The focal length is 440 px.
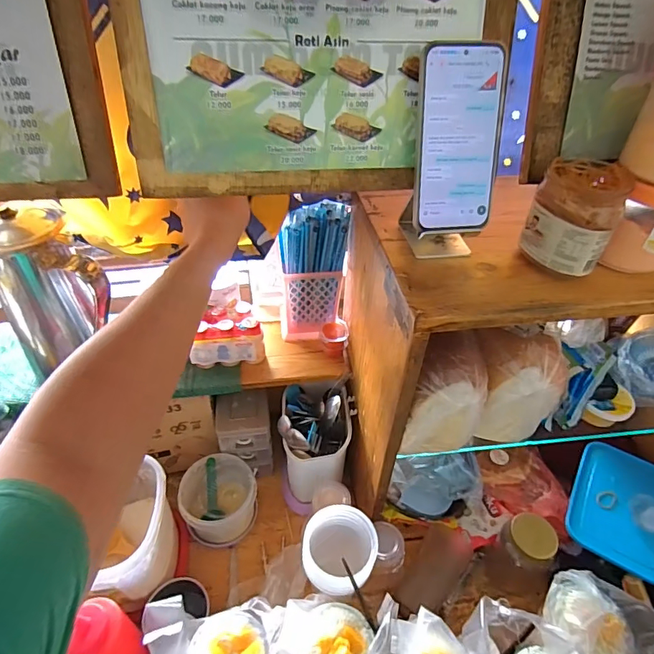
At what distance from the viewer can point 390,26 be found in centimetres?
39.4

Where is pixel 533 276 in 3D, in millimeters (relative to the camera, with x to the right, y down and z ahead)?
(213, -52, 449)

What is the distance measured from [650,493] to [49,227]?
929mm

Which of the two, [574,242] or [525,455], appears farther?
[525,455]

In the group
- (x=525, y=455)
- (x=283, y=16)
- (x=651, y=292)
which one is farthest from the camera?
(x=525, y=455)

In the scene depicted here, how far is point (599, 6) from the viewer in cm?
40.5

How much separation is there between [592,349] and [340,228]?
0.370 meters

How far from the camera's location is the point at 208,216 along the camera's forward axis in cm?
45.3

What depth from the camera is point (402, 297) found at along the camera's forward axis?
16.60 inches

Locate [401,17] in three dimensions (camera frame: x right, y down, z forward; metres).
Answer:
(0.067, -0.278, 0.393)

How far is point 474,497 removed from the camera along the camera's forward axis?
0.667 meters

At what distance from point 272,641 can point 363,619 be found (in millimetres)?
108

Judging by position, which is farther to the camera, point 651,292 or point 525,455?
point 525,455

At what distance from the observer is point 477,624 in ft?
1.708

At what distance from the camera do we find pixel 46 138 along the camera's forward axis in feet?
1.255

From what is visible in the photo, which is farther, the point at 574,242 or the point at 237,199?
the point at 237,199

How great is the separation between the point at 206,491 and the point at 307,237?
1.475ft

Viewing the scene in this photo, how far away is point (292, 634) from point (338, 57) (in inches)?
23.95

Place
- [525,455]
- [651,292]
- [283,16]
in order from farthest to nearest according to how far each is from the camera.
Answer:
[525,455]
[651,292]
[283,16]

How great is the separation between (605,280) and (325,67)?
344mm

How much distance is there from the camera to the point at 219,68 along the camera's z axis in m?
0.385

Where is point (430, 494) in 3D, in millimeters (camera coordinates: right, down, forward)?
(162, 261, 681)

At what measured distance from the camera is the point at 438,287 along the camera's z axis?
1.392ft
